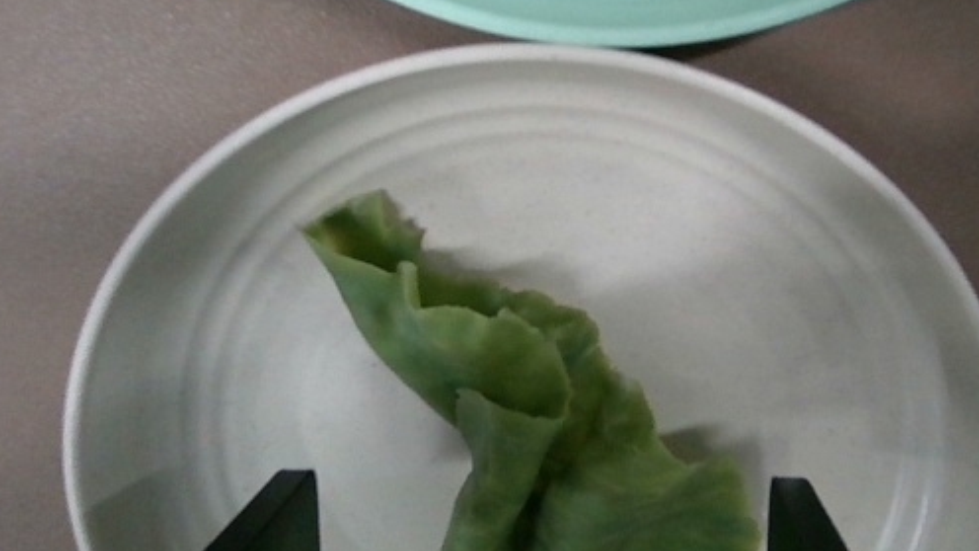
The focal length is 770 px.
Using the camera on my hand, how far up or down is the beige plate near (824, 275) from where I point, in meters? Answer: A correction of 0.052 meters up.
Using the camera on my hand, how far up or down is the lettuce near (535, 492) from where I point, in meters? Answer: A correction of 0.007 meters up.
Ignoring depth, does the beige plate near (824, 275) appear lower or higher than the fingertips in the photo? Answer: In the photo, the beige plate near (824, 275) appears higher than the fingertips.
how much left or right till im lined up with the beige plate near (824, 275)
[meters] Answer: Maybe 0.059 meters right.
